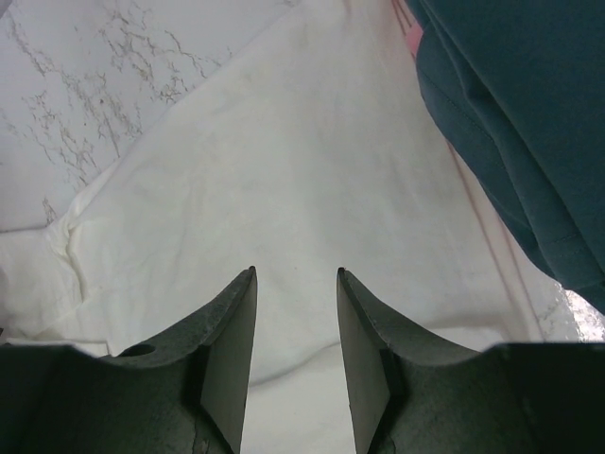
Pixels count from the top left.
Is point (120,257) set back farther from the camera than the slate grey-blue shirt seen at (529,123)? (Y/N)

Y

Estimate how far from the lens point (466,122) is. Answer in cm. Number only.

17.6

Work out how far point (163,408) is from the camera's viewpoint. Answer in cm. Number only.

5.3

